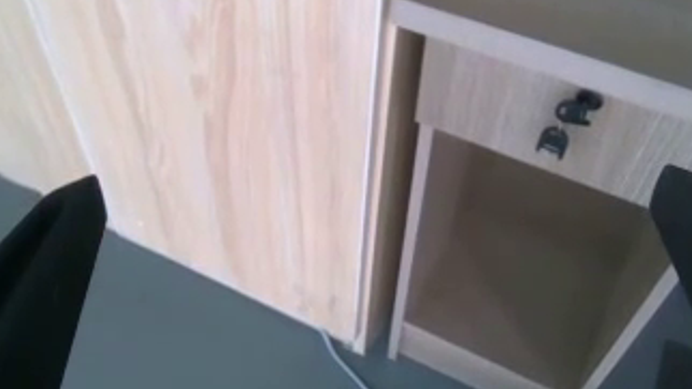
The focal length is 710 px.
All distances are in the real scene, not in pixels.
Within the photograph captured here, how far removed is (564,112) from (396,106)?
190 mm

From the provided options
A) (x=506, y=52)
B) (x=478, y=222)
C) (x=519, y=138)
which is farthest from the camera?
(x=478, y=222)

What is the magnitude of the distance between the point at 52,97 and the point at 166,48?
0.29m

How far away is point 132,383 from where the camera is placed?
1122mm

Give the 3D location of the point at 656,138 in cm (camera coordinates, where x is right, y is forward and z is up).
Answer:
(26.1, 60.2, 4.6)

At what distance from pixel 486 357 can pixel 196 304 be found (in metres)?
0.52

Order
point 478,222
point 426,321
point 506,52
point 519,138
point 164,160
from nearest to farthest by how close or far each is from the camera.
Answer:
point 506,52
point 519,138
point 164,160
point 426,321
point 478,222

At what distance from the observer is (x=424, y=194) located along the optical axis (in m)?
0.82

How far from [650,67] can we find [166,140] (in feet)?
1.93

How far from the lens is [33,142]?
109.5 cm

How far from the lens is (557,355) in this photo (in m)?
1.04

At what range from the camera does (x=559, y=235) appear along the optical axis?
1.18 m

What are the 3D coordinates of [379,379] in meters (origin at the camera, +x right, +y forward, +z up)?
(0.053, 1.145, -0.310)

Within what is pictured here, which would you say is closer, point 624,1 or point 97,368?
point 624,1

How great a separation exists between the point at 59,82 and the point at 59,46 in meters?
0.07

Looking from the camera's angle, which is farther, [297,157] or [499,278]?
[499,278]

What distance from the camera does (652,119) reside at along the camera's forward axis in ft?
1.93

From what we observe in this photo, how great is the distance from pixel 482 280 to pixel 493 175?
22.6 centimetres

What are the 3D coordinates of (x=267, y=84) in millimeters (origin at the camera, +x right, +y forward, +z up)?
(-86, 749, 116)

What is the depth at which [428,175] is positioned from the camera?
31.80 inches

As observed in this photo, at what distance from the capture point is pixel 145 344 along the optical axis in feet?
3.83

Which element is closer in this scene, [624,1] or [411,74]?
[624,1]

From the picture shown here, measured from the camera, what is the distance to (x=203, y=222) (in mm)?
1017
